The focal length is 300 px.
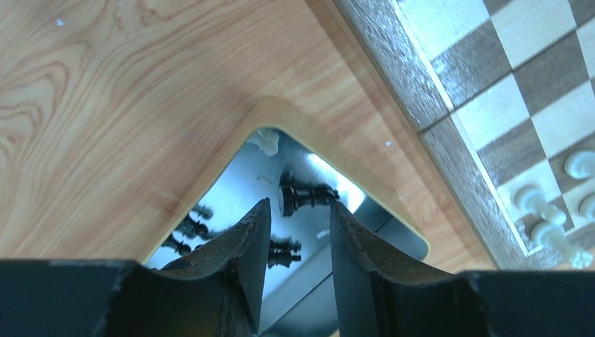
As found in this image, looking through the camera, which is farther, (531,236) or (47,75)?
(531,236)

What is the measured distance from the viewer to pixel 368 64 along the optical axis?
0.162m

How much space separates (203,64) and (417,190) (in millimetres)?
151

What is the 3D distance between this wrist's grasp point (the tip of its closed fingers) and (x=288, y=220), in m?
0.054

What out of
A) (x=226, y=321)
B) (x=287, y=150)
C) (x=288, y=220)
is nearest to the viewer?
(x=226, y=321)

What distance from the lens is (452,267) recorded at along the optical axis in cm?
23.1

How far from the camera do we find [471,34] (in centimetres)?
13.6

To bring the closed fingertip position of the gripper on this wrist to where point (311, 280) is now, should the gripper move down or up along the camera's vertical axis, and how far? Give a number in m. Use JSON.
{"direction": "down", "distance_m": 0.063}

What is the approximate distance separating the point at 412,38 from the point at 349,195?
97 mm

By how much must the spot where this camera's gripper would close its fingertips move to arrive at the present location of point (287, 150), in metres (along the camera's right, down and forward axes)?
(-0.008, -0.030, 0.029)

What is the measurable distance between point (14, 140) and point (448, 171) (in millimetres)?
243

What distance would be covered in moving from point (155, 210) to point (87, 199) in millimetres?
41

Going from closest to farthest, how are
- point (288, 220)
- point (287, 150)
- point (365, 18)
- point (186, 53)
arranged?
point (365, 18) → point (186, 53) → point (287, 150) → point (288, 220)

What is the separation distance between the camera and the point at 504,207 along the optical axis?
178 mm

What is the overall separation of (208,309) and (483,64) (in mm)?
155

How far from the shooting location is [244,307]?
7.5cm

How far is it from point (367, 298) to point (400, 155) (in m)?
0.138

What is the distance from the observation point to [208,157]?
7.15 inches

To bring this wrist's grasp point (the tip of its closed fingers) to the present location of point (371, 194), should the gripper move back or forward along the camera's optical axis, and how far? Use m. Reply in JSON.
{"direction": "forward", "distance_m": 0.034}

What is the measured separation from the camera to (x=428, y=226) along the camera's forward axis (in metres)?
0.213

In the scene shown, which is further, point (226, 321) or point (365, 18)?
point (365, 18)

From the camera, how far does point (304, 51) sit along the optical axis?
159 millimetres

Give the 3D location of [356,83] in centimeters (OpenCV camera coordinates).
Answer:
(2.9, -4.9, 16.8)

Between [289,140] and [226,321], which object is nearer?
[226,321]

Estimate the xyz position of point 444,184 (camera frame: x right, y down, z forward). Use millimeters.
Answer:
(82, 8, 175)

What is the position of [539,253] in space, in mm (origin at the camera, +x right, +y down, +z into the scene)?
(154, 53, 196)

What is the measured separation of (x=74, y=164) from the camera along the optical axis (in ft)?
0.584
